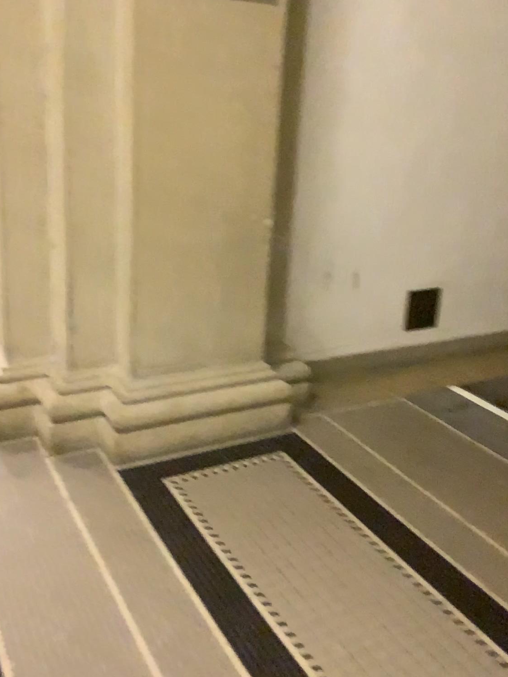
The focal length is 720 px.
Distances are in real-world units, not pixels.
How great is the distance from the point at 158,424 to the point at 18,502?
1.74ft

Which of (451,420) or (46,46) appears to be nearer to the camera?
(46,46)

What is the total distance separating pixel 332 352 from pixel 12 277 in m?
1.44

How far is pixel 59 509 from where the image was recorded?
228 cm

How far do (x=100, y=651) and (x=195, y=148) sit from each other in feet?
4.95

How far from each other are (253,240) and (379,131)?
878 mm

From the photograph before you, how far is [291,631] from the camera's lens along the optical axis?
1.85 meters

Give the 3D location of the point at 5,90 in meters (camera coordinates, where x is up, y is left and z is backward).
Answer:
(0.83, 0.83, -2.36)

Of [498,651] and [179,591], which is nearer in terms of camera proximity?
[498,651]

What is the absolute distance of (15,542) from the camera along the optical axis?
2108mm

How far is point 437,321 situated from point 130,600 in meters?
2.16

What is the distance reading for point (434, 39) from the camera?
2.99 metres

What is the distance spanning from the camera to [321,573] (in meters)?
2.07

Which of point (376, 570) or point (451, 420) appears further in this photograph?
point (451, 420)

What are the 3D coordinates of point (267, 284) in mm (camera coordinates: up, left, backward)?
(202, -50, -2680)

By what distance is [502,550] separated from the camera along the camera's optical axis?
2220 millimetres

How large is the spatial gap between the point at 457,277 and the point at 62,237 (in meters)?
1.95

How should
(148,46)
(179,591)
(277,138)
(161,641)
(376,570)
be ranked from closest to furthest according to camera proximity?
(161,641) < (179,591) < (376,570) < (148,46) < (277,138)

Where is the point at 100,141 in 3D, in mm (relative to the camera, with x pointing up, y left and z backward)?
(652, 508, -2347)

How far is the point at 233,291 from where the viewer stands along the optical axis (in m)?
2.61

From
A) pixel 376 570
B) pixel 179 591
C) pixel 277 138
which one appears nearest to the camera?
pixel 179 591

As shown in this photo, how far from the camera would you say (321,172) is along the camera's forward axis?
2958 millimetres

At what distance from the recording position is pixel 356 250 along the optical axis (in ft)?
10.4
